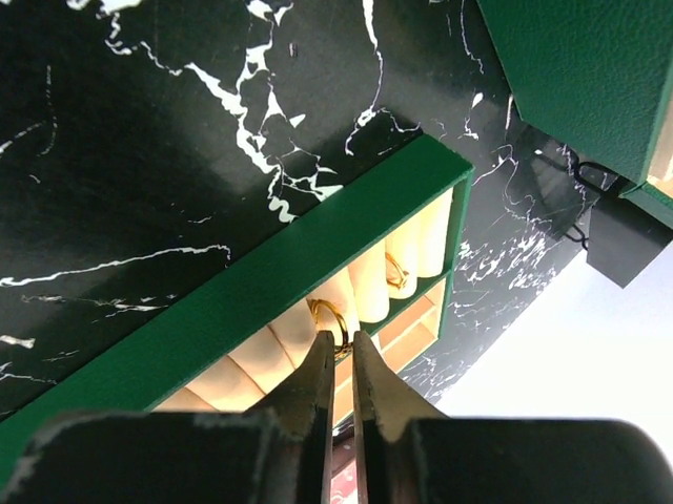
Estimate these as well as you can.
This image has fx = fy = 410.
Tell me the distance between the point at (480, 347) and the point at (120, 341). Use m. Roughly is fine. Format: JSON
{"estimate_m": 0.62}
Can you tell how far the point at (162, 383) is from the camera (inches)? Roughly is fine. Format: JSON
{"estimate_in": 4}
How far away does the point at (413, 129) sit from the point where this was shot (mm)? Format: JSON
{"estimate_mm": 144}
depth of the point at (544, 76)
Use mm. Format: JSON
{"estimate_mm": 134}
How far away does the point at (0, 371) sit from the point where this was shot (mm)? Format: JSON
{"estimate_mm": 101}
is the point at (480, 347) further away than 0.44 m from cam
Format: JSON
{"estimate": true}
